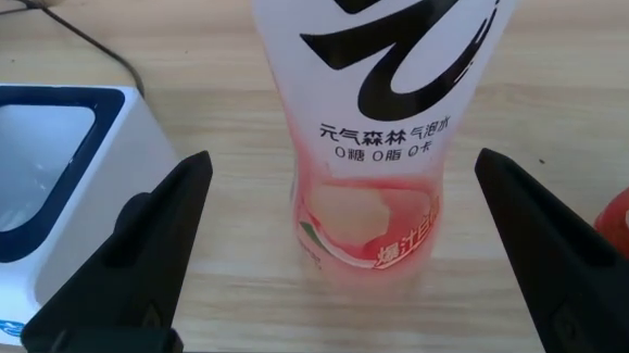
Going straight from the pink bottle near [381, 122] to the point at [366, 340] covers 0.11 m.
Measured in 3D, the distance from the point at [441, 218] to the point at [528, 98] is 0.13 m.
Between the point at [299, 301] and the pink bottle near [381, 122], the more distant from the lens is the point at [299, 301].
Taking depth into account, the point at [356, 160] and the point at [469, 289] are 0.11 m apart.
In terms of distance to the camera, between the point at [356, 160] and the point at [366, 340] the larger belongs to the point at [366, 340].
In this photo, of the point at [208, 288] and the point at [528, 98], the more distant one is the point at [528, 98].
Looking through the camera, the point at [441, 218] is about 0.19 m away.
